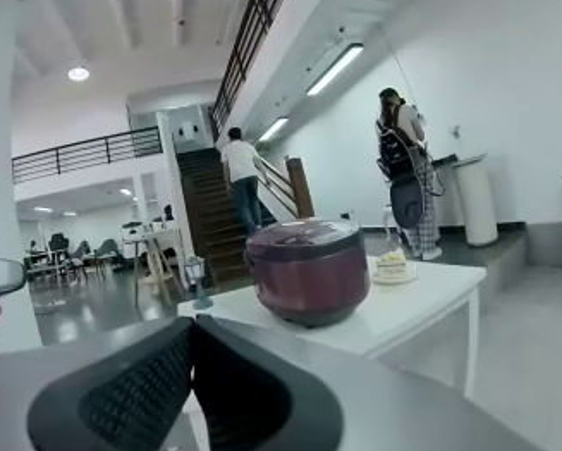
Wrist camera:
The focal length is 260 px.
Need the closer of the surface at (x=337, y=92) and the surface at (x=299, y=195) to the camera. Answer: surface at (x=299, y=195)
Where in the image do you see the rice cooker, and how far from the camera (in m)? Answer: (x=315, y=269), 0.56 m
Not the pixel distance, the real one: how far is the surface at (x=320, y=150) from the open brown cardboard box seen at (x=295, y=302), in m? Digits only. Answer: Not in this picture
